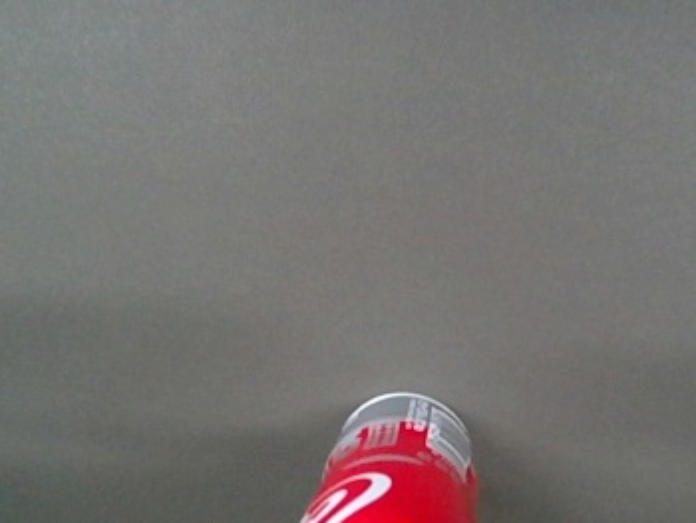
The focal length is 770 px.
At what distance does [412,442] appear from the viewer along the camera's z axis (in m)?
0.228

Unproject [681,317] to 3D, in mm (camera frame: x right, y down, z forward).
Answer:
(121, 20, 268)

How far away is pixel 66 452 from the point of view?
0.974 feet

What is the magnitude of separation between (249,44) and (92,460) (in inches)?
6.47

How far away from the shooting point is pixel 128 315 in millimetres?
289

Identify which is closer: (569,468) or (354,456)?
(354,456)

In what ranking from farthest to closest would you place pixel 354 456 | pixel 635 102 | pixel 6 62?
pixel 6 62
pixel 635 102
pixel 354 456

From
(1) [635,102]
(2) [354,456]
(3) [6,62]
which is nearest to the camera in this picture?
(2) [354,456]

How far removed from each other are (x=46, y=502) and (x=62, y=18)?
17.8cm

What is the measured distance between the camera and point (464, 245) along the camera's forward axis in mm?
274

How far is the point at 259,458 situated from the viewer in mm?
289

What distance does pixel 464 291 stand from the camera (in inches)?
10.85

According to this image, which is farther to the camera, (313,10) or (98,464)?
(98,464)

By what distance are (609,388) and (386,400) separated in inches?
3.25

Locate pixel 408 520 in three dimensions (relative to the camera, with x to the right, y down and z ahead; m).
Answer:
(0.014, 0.060, 0.173)

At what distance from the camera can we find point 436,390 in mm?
280

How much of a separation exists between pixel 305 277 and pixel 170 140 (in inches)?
2.64

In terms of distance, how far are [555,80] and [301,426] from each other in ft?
0.507

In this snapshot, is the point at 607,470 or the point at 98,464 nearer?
the point at 607,470

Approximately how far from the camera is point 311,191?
0.912ft

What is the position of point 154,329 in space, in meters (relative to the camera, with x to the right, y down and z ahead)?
(-0.071, 0.025, 0.289)

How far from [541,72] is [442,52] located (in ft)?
0.115

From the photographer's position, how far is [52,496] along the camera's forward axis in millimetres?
299
